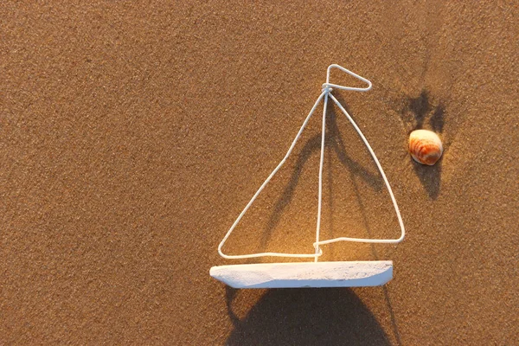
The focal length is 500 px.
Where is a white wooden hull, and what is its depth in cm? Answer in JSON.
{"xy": [304, 274], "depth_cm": 35.4}
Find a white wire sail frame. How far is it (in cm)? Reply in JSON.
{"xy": [320, 194], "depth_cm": 40.3}
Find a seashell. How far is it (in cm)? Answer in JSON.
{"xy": [425, 146], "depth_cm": 40.3}
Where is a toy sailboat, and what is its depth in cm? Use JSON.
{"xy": [311, 268], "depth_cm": 35.4}
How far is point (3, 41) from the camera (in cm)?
42.5
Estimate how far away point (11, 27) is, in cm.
42.4
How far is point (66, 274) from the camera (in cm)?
41.6
